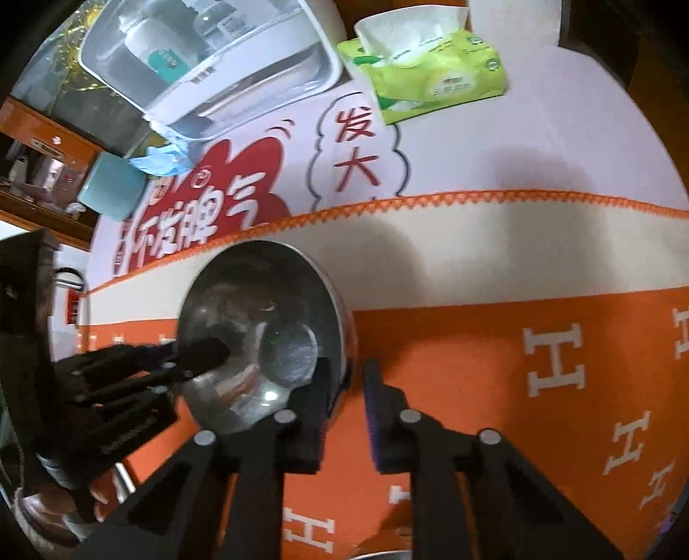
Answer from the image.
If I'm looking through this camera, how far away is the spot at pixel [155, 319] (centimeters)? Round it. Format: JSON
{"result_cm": 26}
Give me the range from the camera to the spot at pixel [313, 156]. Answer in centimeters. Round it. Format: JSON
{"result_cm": 22}
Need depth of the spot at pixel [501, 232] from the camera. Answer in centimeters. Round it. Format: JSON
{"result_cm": 15}
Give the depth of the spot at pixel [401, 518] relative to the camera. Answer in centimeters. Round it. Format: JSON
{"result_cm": 14}
